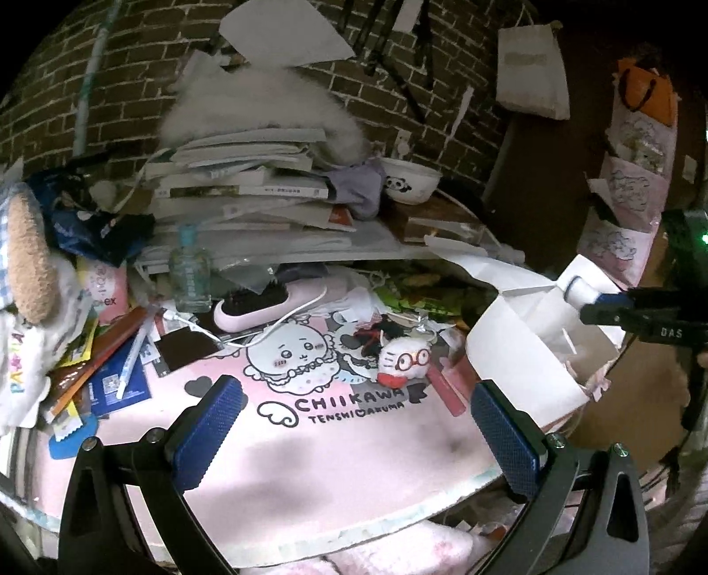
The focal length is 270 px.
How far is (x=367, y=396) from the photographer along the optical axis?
11.09 inches

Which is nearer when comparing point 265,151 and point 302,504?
point 302,504

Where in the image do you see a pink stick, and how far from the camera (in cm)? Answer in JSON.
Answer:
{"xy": [447, 392], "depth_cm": 29.9}

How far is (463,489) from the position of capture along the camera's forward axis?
8.18 inches

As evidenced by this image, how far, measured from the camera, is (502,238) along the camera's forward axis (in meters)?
0.731

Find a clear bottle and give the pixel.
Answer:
(189,274)

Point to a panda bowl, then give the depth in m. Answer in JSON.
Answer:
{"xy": [409, 179], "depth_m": 0.388}

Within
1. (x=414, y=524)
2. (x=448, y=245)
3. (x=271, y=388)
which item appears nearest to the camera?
(x=414, y=524)

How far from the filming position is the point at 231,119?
31.9 cm

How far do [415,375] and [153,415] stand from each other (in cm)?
28.1

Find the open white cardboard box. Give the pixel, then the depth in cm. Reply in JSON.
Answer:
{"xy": [513, 350], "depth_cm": 22.6}

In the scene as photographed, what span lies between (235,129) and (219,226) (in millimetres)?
172

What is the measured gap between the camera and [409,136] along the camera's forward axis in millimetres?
622

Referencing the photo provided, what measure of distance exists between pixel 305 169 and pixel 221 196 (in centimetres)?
13.6

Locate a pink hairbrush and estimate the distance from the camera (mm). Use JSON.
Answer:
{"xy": [266, 305], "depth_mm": 311}

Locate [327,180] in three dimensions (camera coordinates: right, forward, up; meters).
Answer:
(-0.039, 0.383, 0.184)

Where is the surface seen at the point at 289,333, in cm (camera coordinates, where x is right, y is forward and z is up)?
(-7.8, 32.8, -3.9)

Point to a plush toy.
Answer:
(27, 274)

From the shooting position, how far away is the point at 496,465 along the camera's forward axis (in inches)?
9.27

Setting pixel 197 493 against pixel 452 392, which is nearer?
pixel 197 493

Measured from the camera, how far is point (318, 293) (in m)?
0.360

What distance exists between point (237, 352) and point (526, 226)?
2.520 ft

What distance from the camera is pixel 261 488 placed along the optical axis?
6.78 inches
